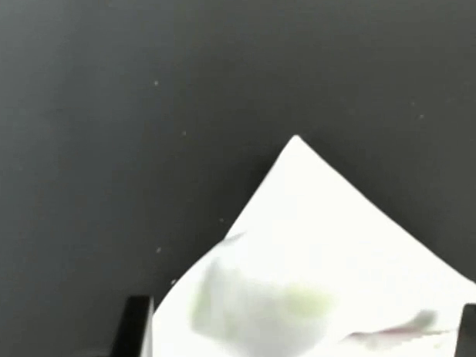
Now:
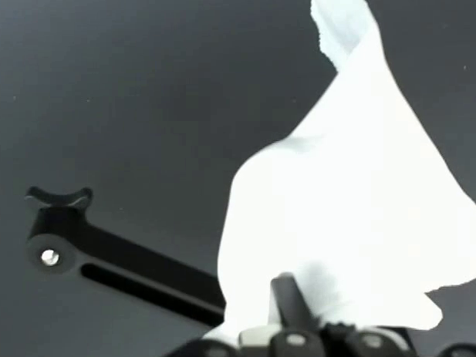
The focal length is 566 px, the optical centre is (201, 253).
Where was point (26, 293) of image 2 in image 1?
out of view
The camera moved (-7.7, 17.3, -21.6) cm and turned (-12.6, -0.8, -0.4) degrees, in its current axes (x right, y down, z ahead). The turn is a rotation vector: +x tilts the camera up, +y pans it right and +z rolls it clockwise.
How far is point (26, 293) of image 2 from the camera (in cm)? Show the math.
Same point in image 1: out of view, so can't triangulate
Depth ≈ 58.5 cm
